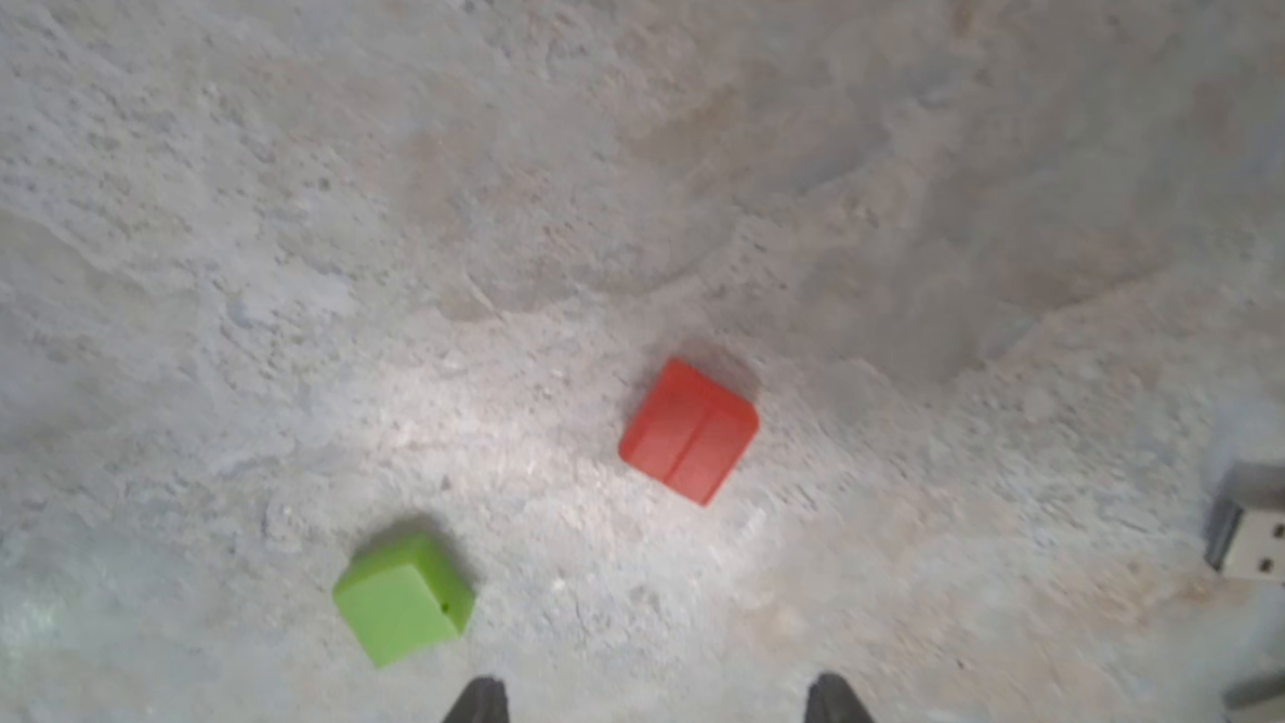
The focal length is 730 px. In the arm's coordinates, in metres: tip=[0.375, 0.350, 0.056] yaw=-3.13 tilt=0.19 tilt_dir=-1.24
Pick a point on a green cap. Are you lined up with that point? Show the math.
Green cap: at (401, 602)
Spot straight below the gripper: (672, 537)
Gap right in the picture ≈ -0.047 m
Gap up in the picture ≈ -0.008 m
Picture right, in the arm's axes = (cos(yaw), sin(yaw)) = (cos(-3.13), sin(-3.13)) = (-1.000, -0.012)
Picture up, in the arm's axes = (-sin(yaw), cos(yaw)) = (0.012, -1.000)
Move = gap right × picture right + gap up × picture up = -0.047 × (-1.000, -0.012) + (-0.008) × (0.012, -1.000) = (0.047, 0.009) m
Goal = tip + move = (0.375, 0.350) + (0.047, 0.009) = (0.422, 0.359) m
Length of the move = √(0.047² + 0.009²) = 0.048 m
Lined up (within 0.02 m)? 0.048 ≥ 0.02, so no
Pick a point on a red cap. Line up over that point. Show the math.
Red cap: at (687, 429)
Spot straight below the gripper: (672, 537)
Gap right in the picture ≈ 0.002 m
Gap up in the picture ≈ 0.024 m
Picture right, in the arm's axes = (cos(yaw), sin(yaw)) = (cos(-3.13), sin(-3.13)) = (-1.000, -0.012)
Picture up, in the arm's axes = (-sin(yaw), cos(yaw)) = (0.012, -1.000)
Move = gap right × picture right + gap up × picture up = 0.002 × (-1.000, -0.012) + 0.024 × (0.012, -1.000) = (-0.002, -0.024) m
Goal = tip + move = (0.375, 0.350) + (-0.002, -0.024) = (0.373, 0.326) m
Length of the move = √((-0.002)² + (-0.024)²) = 0.024 m
Lined up before the move (within 0.02 m)? 0.024 ≥ 0.02, so no
